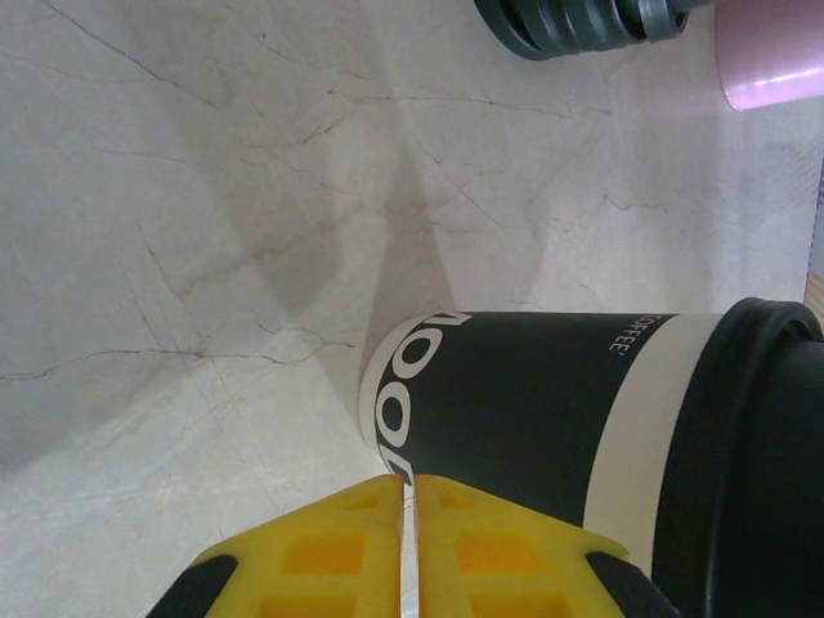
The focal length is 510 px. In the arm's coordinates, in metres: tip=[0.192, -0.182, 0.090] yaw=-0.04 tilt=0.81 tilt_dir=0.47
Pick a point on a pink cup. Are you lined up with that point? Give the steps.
Pink cup: pixel (767, 39)
Going straight down, the gripper lands at: (234, 415)
Gap right in the image ≈ 0.344 m
Gap up in the image ≈ 0.187 m
Image right, in the arm's axes = (cos(yaw), sin(yaw)) = (cos(-0.04), sin(-0.04)) = (0.999, -0.040)
Image up, in the arm's axes = (-sin(yaw), cos(yaw)) = (0.040, 0.999)
Move = gap right × image right + gap up × image up = 0.344 × (0.999, -0.040) + 0.187 × (0.040, 0.999) = (0.351, 0.173) m
Goal = tip + move = (0.192, -0.182) + (0.351, 0.173) = (0.543, -0.009) m
Length of the move = √(0.351² + 0.173²) = 0.391 m
Lined up (within 0.02 m)? 0.391 ≥ 0.02, so no
